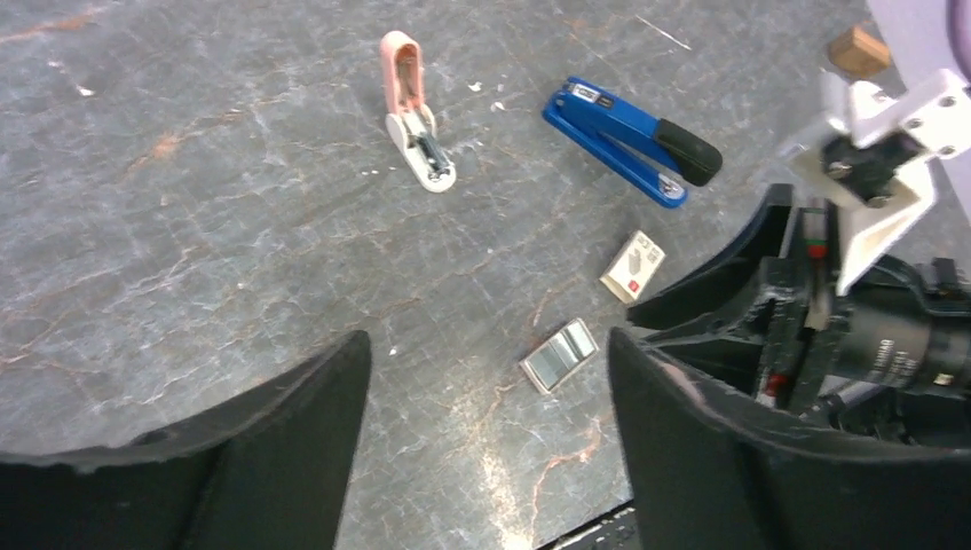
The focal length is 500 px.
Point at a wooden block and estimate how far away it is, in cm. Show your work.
Location: (858, 52)
Edge pixels: (836, 39), (882, 69)
Span in the image = √((882 - 836)² + (69 - 39)²) = 55 px
Real span ≈ 6.5 cm
Distance = focal length × real span / span in the image = 500 × 6.5 / 55 = 59.1 cm
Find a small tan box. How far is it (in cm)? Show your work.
Location: (636, 264)
Edge pixels: (617, 255), (648, 278)
Span in the image = √((648 - 617)² + (278 - 255)²) = 39 px
Real span ≈ 3.2 cm
Distance = focal length × real span / span in the image = 500 × 3.2 / 39 = 41.0 cm
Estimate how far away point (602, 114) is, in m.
0.398
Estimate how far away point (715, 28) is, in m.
0.533
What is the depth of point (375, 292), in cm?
34.4
